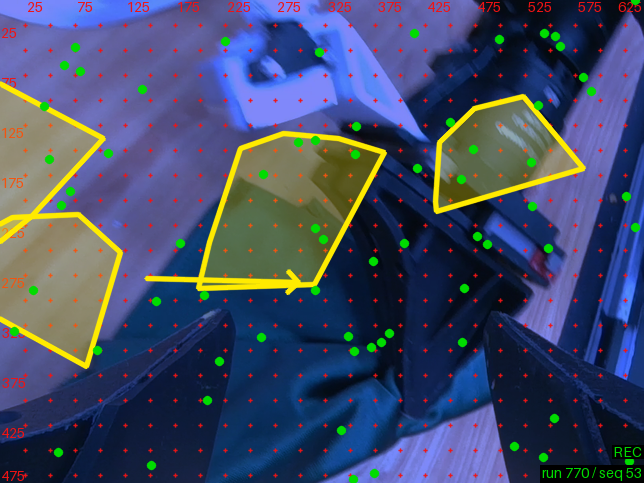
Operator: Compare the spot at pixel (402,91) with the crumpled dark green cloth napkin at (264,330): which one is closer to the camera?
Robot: The crumpled dark green cloth napkin at (264,330).
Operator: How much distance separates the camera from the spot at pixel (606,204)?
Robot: 39.6 cm.
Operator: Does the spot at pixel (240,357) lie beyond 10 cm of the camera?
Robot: Yes.
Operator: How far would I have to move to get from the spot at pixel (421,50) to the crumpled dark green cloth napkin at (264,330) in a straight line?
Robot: 24.3 cm.
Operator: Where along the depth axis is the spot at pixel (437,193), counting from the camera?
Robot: 19.7 cm.
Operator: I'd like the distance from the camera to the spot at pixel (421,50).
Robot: 37.9 cm.
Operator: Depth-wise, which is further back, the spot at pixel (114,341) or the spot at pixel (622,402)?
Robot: The spot at pixel (114,341).
